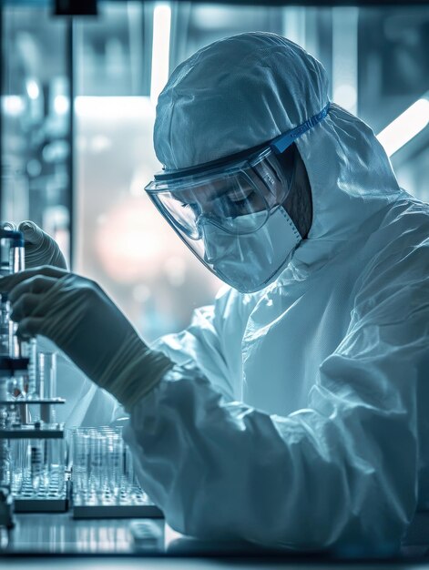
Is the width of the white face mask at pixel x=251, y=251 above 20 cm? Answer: No.
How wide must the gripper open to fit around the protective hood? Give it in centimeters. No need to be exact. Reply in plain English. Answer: Just about 27 cm.
